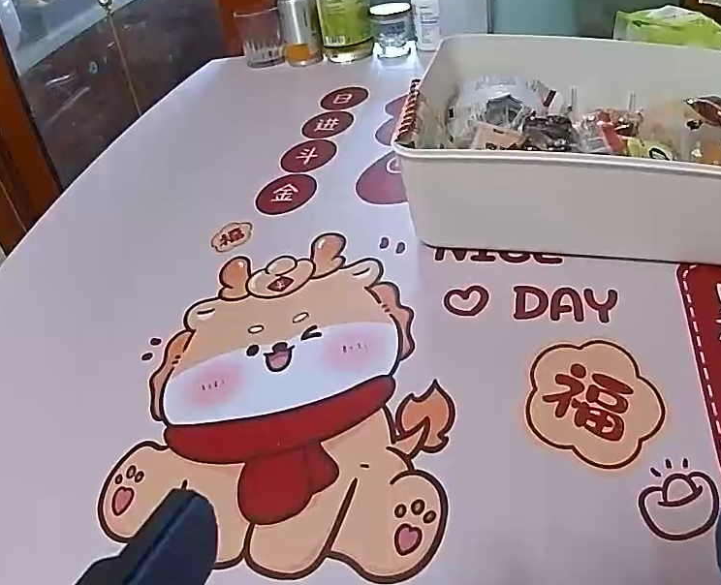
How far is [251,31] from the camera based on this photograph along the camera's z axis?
78.8 cm

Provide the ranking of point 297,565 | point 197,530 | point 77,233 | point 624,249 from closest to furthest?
point 197,530 → point 297,565 → point 624,249 → point 77,233

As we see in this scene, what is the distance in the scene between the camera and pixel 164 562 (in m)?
0.091

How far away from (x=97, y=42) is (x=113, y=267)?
2.374 feet

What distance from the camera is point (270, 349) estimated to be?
39.3 centimetres

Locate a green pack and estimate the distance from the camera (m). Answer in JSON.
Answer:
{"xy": [673, 25], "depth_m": 0.595}

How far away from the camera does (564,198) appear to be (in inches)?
14.63

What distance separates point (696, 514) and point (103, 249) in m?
0.520

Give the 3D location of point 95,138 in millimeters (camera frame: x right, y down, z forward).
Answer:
(-565, -324, 1139)

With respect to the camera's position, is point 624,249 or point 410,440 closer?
point 410,440

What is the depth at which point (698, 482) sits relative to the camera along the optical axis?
0.264 meters

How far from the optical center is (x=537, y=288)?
392mm

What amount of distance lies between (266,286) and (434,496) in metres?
0.213

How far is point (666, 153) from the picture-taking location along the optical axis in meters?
0.412

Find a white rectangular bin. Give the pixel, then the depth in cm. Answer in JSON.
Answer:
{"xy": [619, 214], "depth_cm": 36.8}

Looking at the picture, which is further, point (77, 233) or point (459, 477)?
point (77, 233)

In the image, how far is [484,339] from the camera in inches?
14.43

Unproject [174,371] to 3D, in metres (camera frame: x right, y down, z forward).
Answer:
(-0.128, 0.052, 0.394)

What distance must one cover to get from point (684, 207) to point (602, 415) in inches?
6.04
